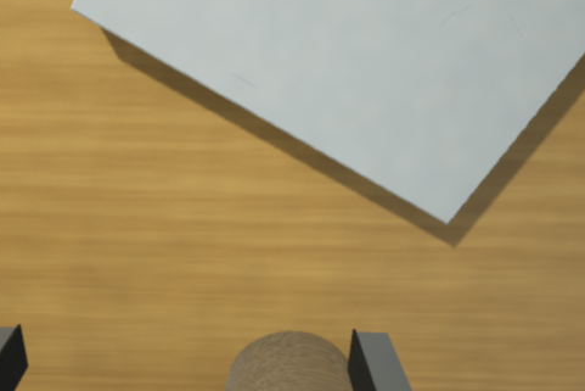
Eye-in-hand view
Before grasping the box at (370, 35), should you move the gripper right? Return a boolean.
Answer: True
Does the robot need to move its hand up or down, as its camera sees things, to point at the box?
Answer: Up.
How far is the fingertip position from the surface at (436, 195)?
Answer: 0.115 meters.
